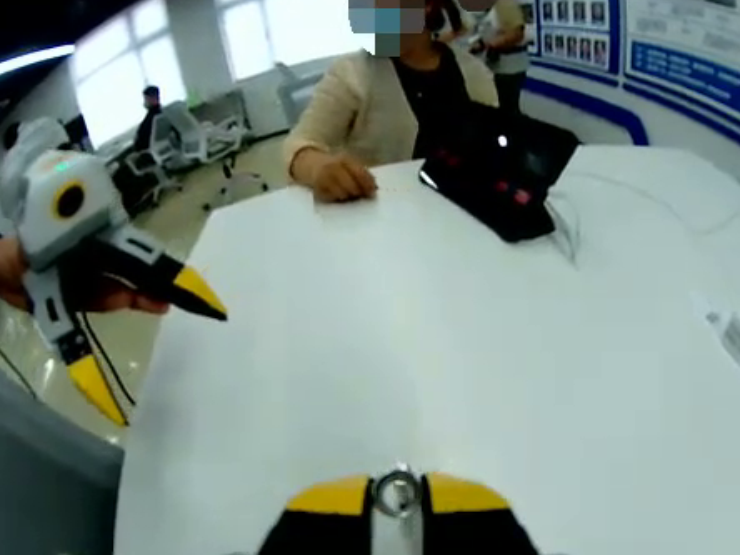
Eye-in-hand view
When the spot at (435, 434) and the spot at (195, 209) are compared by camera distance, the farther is the spot at (195, 209).
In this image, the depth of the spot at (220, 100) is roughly 3635 millimeters.
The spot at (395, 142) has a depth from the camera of 663 millimeters.
